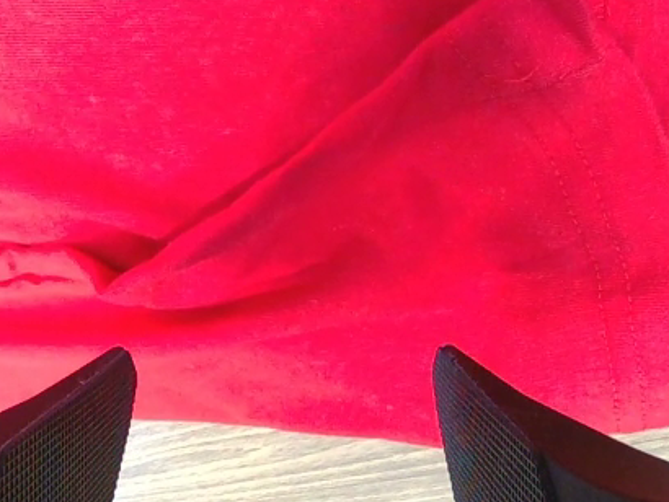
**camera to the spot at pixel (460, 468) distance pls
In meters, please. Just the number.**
0.127

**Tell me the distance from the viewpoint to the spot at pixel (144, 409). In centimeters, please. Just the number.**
22.4

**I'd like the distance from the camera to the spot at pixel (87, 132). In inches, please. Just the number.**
6.3

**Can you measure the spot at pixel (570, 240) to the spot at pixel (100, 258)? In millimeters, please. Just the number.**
127

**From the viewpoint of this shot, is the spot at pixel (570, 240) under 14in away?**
Yes.

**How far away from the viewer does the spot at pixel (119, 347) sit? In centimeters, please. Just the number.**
14.5

